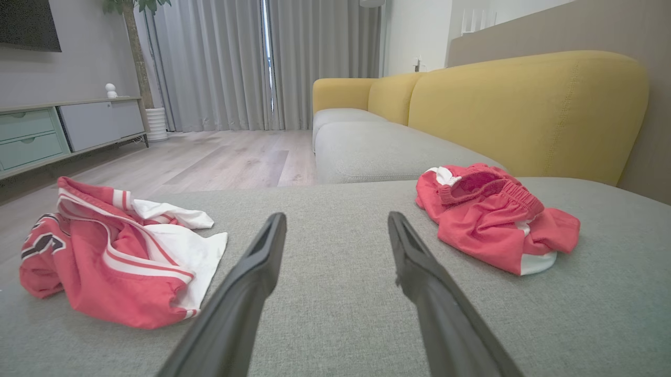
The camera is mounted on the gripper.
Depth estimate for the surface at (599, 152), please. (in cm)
70.0 cm

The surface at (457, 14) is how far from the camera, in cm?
169.0 cm

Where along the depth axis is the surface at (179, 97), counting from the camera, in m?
3.425 m

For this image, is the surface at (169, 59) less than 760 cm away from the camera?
yes

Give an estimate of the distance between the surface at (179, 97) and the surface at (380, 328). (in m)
4.162 m

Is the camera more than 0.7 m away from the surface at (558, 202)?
no

